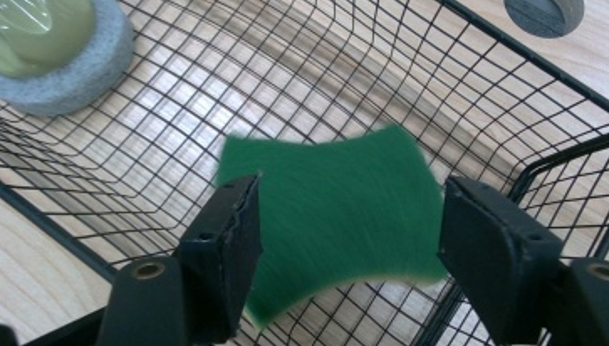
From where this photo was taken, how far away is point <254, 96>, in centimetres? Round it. 21 centimetres.
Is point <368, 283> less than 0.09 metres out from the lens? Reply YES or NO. NO.
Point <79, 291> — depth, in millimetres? 184 millimetres.
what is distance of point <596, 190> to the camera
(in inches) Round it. 8 inches.
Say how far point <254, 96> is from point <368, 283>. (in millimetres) 117 millimetres.
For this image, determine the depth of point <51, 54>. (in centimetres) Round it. 18 centimetres.
